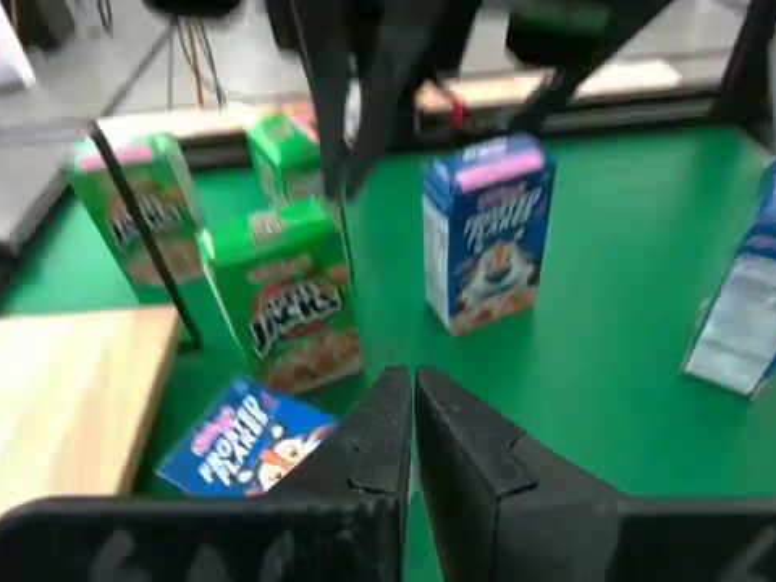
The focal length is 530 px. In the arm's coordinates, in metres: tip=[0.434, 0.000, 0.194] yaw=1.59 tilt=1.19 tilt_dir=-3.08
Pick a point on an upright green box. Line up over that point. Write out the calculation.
Upright green box: at (295, 307)
Where the gripper would land: below the picture
Offset right in the picture ~ -0.063 m
Offset up in the picture ~ 0.152 m
Picture right, in the arm's axes = (cos(yaw), sin(yaw)) = (cos(1.59), sin(1.59)) = (-0.019, 1.000)
Picture up, in the arm's axes = (-sin(yaw), cos(yaw)) = (-1.000, -0.019)
Move = offset right * picture right + offset up * picture up = -0.063 * (-0.019, 1.000) + 0.152 * (-1.000, -0.019) = (-0.151, -0.066) m
New position = tip + move = (0.434, 0.000) + (-0.151, -0.066) = (0.283, -0.066) m
Length of the move = sqrt((-0.151)**2 + (-0.066)**2) = 0.165 m
Already lined up (within 0.02 m)? 0.165 >= 0.02, so no
